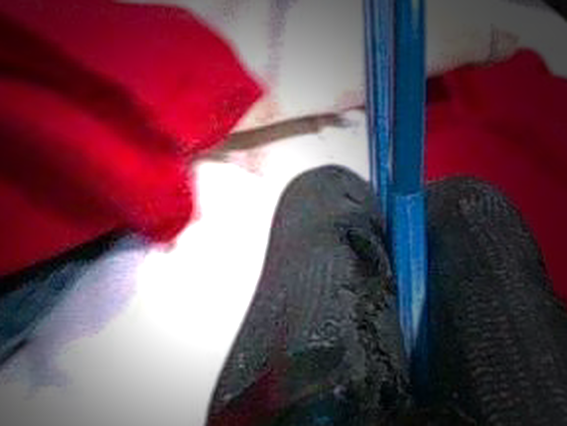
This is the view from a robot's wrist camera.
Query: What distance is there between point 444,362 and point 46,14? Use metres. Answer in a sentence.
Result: It comes to 0.168 m.
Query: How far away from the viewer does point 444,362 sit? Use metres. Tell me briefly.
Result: About 0.066 m from the camera.
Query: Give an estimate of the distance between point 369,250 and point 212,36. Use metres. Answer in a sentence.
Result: It's about 0.197 m.
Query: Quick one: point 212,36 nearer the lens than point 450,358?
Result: No.
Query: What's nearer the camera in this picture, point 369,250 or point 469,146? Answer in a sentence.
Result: It looks like point 369,250 is nearer.
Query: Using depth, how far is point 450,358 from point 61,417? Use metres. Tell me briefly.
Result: 0.142 m
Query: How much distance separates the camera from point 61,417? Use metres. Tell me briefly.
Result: Looks like 0.188 m.
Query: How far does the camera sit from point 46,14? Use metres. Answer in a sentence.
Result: It's 0.204 m away.
